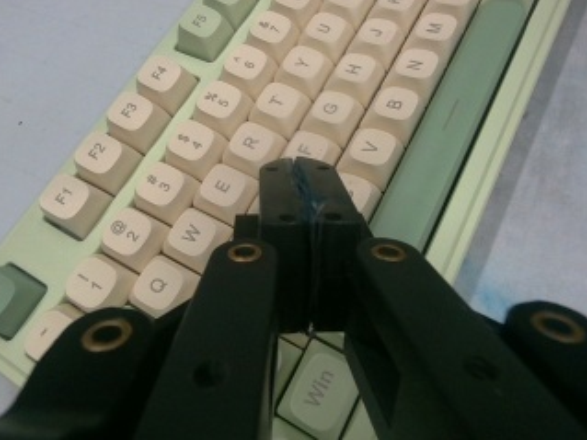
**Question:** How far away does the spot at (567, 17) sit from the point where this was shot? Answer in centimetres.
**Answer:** Approximately 17.9 centimetres.

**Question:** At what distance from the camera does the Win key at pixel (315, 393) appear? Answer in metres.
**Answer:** The Win key at pixel (315, 393) sits about 0.105 metres away.

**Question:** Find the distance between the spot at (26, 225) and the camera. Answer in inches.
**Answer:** 5.4 inches from the camera.

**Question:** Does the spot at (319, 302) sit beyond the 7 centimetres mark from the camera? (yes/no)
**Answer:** yes

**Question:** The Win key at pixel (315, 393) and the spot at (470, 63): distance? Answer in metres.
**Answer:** About 0.121 metres.

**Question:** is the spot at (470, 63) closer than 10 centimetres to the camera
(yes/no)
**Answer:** no

